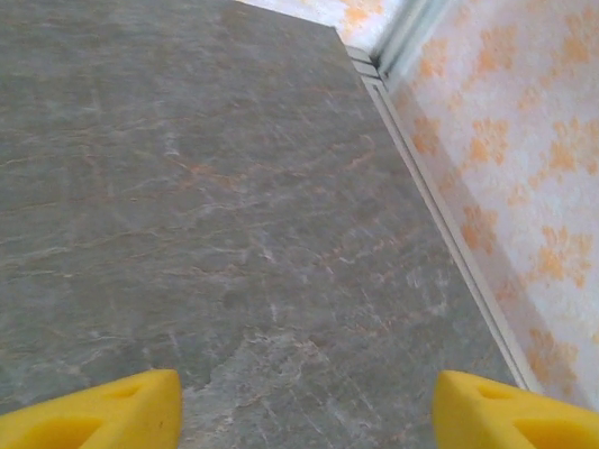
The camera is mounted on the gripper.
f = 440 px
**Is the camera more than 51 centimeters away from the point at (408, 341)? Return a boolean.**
false

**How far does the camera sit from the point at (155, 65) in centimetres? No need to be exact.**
36

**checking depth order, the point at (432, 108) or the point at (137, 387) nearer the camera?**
point at (137, 387)

